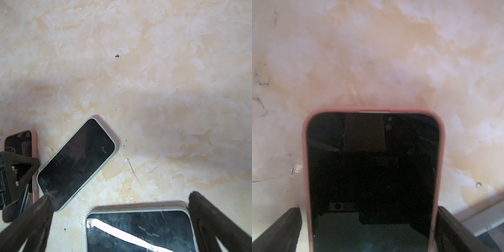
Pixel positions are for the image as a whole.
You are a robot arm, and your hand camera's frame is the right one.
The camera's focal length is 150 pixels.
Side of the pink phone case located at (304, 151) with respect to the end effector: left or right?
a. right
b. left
b. left
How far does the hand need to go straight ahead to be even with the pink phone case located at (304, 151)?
0.008 m
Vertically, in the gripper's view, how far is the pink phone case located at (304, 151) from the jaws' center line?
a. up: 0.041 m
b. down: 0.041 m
a. up: 0.041 m
